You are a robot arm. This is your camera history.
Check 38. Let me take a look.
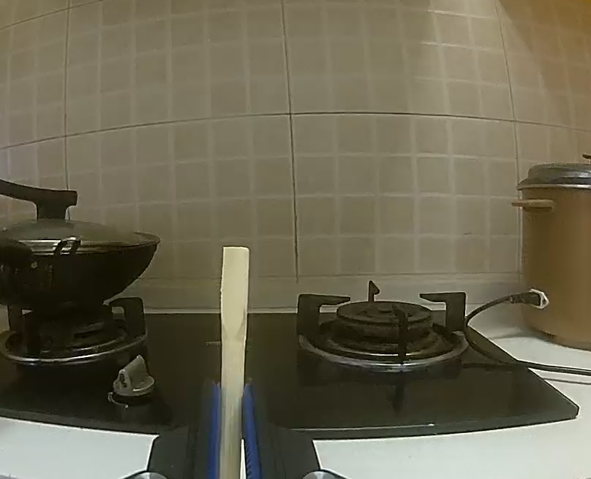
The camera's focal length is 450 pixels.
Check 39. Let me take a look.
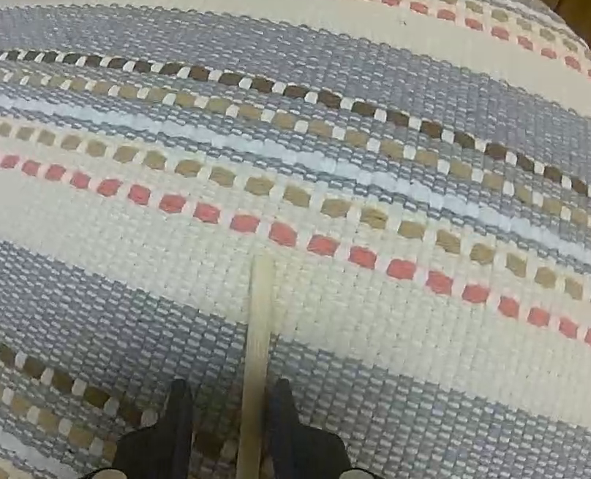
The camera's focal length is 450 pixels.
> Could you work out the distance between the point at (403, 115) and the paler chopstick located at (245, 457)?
~13.1 cm.
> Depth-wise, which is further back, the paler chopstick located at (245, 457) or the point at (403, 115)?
The point at (403, 115).
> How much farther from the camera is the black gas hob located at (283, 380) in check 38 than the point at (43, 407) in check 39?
32.1 cm.
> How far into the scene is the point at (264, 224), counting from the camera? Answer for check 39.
~14.7 cm.
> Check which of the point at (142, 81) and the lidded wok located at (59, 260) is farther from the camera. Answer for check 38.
The point at (142, 81).
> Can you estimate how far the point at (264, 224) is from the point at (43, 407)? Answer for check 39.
~9.7 cm.
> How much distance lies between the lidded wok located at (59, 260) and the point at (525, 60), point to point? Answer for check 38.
~93.1 cm.
